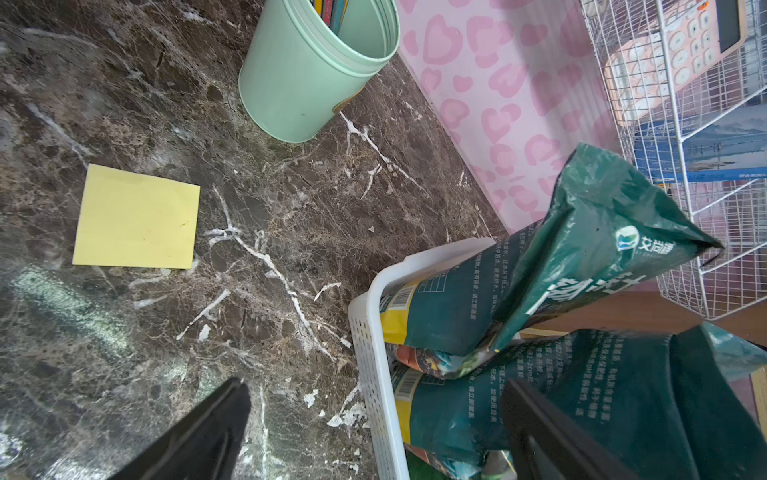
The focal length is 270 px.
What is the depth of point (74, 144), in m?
0.220
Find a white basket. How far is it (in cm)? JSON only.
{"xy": [422, 264], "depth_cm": 29.6}
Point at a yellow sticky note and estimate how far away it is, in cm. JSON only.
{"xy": [137, 225], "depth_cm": 23.3}
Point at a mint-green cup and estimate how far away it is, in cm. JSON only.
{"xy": [305, 72], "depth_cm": 23.4}
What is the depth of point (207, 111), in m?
0.284
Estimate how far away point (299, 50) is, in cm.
21.8
